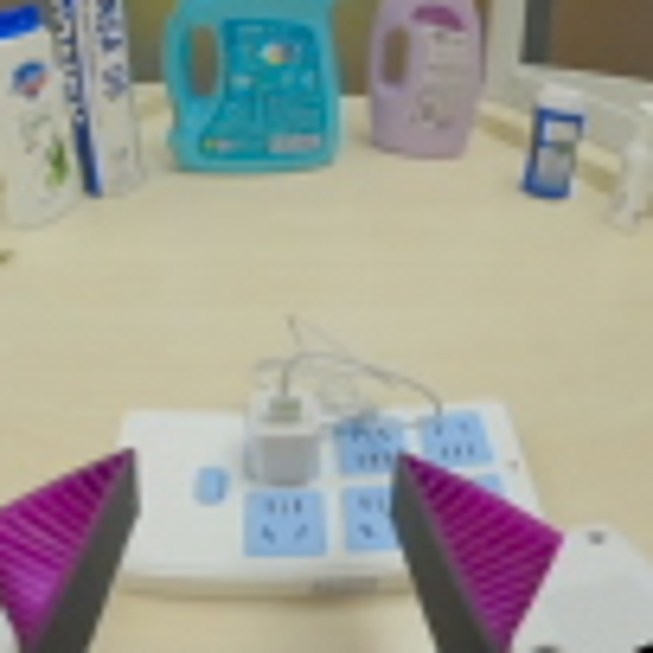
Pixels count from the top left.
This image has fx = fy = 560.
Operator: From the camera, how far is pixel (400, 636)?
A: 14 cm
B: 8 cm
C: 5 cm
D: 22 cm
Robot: D
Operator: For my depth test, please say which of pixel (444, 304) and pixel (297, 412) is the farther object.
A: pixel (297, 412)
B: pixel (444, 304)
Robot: B
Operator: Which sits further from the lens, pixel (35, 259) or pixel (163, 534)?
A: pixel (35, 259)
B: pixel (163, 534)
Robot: A
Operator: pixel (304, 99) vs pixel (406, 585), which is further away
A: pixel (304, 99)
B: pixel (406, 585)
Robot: A
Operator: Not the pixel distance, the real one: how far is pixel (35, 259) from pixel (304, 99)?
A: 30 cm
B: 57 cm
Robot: A
